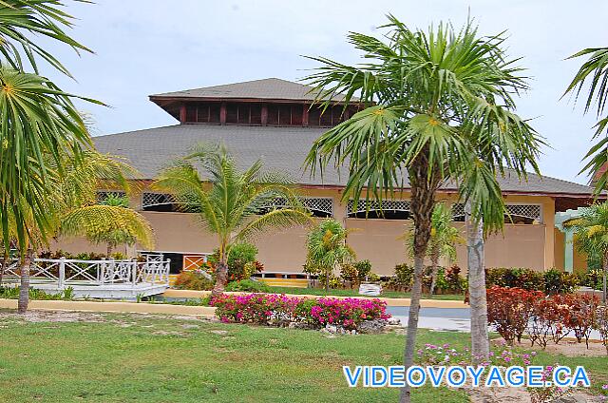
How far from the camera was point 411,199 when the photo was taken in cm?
711

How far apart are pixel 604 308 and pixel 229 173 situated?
8.73 meters

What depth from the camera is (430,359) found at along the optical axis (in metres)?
10.1

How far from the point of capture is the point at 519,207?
2541 centimetres

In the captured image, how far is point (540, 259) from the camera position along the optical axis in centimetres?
2547

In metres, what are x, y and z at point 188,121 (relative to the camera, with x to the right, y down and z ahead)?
(-4.91, -3.41, 31.06)

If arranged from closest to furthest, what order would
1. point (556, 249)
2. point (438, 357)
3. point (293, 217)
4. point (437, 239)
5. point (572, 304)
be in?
point (438, 357) → point (572, 304) → point (293, 217) → point (437, 239) → point (556, 249)

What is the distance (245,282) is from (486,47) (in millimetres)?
15143

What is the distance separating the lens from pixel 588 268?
105 ft

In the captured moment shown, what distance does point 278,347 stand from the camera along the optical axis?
11.6 metres

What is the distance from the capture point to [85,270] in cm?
1953

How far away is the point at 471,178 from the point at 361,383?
357 cm

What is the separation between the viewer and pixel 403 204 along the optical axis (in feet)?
84.6

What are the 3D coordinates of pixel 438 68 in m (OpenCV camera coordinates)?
(1.22, -1.21, 6.65)

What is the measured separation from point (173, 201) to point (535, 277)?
12432 mm

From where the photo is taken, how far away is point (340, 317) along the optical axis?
47.1 feet

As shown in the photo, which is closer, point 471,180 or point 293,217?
point 471,180

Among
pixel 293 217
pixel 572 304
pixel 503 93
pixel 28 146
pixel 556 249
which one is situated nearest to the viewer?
pixel 28 146

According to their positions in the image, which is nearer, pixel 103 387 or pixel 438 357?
pixel 103 387

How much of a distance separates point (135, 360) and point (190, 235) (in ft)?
51.8

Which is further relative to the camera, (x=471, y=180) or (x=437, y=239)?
(x=437, y=239)

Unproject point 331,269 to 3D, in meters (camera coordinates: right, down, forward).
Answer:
(0.86, 2.15, 23.14)

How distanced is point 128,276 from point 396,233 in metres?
9.96
